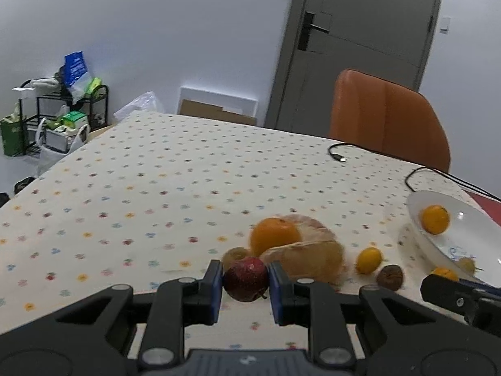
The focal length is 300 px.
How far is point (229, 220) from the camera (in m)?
0.30
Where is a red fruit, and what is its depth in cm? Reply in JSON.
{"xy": [247, 277], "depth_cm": 13.5}
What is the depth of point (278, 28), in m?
1.51
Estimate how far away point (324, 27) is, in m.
1.49
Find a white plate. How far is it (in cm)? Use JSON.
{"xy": [473, 235], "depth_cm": 34.5}
